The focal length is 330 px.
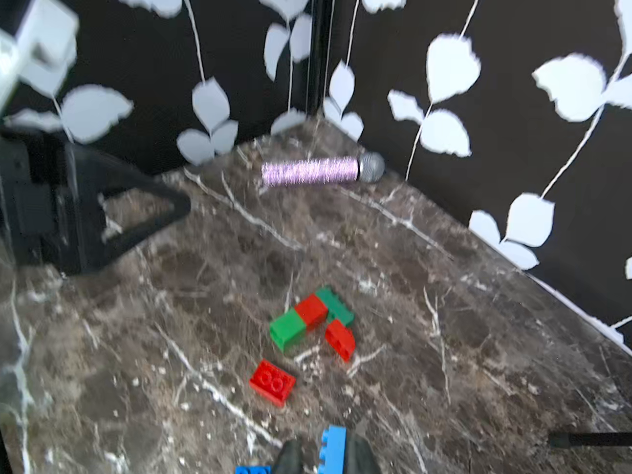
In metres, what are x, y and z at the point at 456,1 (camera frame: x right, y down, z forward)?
(0.214, -0.330, 0.524)

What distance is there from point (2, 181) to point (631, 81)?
60.5 centimetres

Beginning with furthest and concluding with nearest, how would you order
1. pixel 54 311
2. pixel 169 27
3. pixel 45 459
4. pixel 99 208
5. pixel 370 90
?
pixel 370 90
pixel 169 27
pixel 54 311
pixel 45 459
pixel 99 208

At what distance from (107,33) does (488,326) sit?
0.702m

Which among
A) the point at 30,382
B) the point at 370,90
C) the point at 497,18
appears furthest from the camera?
the point at 370,90

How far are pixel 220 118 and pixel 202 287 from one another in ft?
1.239

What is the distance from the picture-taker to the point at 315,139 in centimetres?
75.2

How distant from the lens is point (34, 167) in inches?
7.45

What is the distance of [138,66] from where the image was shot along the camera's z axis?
56.5cm

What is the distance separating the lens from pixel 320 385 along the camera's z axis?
0.411 meters

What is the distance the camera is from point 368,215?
617 millimetres

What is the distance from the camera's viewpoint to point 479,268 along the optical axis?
56.2 cm

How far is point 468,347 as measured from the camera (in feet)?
1.524

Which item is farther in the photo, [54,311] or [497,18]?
[497,18]

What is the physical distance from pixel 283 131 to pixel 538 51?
0.479m

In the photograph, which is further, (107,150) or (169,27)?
(107,150)

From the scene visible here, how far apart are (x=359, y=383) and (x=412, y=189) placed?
0.397m

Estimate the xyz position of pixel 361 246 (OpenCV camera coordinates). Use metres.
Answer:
(0.079, 0.017, 0.567)

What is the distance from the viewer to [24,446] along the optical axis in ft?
1.122

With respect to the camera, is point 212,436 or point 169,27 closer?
point 212,436

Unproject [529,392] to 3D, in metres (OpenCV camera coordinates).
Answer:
(0.292, 0.198, 0.430)

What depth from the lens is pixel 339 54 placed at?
2.439 ft

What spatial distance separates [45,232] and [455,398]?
45.4 cm
